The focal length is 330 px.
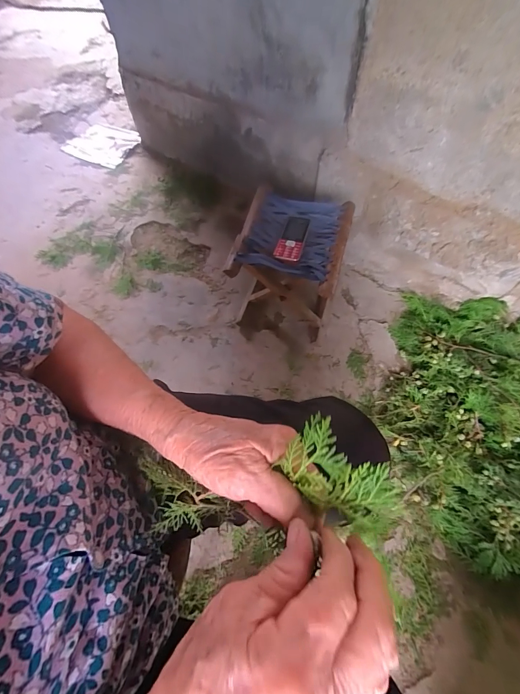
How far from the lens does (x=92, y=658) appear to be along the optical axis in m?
0.224

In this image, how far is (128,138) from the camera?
1.270 m

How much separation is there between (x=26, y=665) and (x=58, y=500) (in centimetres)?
7.8

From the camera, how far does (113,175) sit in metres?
1.189

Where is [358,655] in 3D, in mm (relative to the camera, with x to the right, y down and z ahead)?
(45, 139, 155)

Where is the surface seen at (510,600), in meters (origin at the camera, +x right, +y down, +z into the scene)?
(0.446, 0.447, 0.592)

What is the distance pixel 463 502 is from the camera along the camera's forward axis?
639 mm

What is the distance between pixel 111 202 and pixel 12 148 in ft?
1.666

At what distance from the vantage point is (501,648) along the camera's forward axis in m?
0.560

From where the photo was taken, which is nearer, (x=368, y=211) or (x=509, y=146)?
(x=509, y=146)

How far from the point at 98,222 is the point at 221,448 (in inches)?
43.36

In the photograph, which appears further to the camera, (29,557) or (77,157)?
(77,157)

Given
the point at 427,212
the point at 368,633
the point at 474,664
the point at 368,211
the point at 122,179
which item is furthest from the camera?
the point at 122,179

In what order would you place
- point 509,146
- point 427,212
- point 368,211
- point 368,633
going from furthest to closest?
point 368,211 > point 427,212 > point 509,146 > point 368,633

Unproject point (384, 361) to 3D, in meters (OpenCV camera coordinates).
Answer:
(0.316, 0.034, 0.821)

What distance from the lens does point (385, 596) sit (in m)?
0.172

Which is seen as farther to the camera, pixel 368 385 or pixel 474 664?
pixel 368 385

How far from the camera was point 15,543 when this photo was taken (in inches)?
7.92

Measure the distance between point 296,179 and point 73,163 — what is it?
873 mm

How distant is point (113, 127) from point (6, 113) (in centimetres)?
45.2

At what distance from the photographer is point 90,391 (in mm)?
268

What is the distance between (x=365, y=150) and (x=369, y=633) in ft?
2.945

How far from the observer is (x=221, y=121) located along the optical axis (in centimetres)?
97.5
